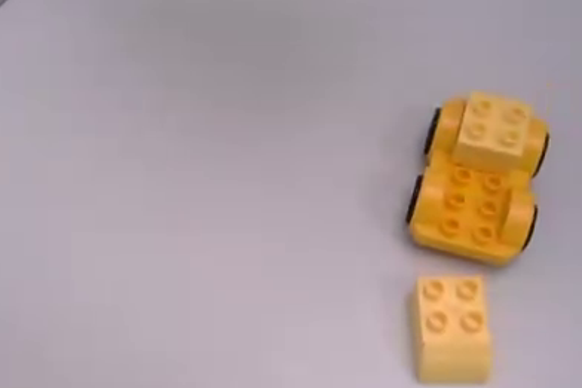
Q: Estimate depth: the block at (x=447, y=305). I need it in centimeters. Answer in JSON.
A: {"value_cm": 27.4}
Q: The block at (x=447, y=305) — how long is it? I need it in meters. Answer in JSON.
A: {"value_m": 0.050}
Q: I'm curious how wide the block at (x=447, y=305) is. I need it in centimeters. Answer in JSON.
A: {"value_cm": 3.4}
